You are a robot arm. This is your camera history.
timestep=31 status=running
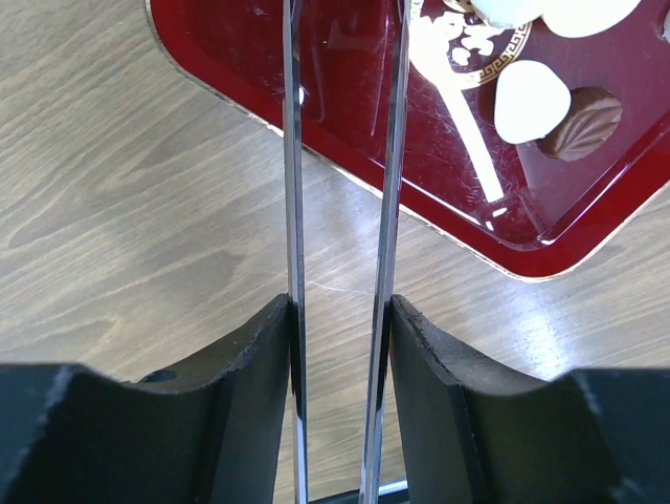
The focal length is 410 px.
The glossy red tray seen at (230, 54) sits 18 cm from the camera.
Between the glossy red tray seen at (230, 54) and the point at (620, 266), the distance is 26 cm.
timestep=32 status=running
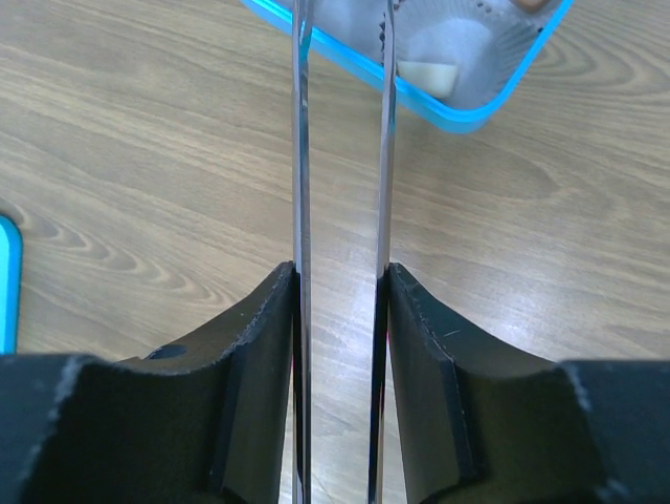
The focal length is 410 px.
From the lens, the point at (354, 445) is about 29 cm away.
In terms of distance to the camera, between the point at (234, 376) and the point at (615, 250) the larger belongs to the point at (615, 250).
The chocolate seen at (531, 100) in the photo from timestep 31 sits 19 cm from the camera.
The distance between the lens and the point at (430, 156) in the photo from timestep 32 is 27 cm.
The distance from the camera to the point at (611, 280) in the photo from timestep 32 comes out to 25 cm.
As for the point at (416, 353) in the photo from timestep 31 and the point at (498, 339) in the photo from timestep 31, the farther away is the point at (498, 339) in the photo from timestep 31.
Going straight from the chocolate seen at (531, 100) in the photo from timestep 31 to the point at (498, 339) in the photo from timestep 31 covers 17 cm.
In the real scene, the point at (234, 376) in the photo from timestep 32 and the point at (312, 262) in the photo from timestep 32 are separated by 22 cm, point to point.
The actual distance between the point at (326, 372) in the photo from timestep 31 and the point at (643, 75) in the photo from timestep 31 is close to 26 cm.
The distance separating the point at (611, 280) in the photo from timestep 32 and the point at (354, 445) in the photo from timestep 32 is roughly 20 cm.
